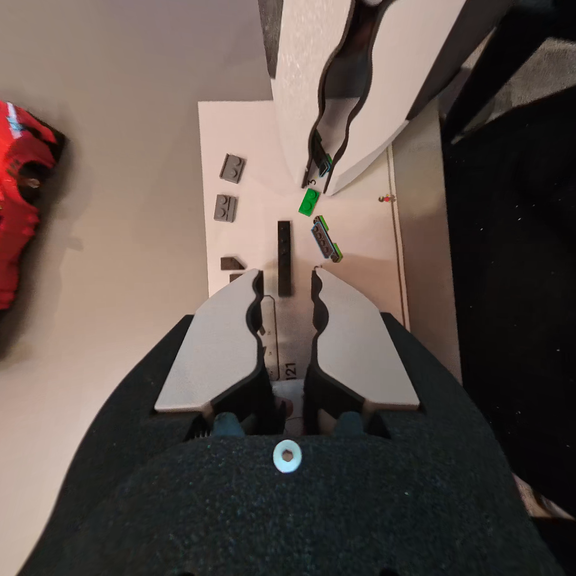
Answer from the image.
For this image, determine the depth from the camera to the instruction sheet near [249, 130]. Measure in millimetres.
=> The instruction sheet near [249, 130] sits about 160 mm away.
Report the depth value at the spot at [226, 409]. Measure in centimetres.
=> Depth: 6.6 cm.
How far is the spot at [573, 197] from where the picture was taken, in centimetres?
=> 15.8 cm.
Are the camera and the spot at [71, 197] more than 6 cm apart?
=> Yes
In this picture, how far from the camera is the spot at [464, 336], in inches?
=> Approximately 7.1 in.
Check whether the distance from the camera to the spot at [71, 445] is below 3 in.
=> No
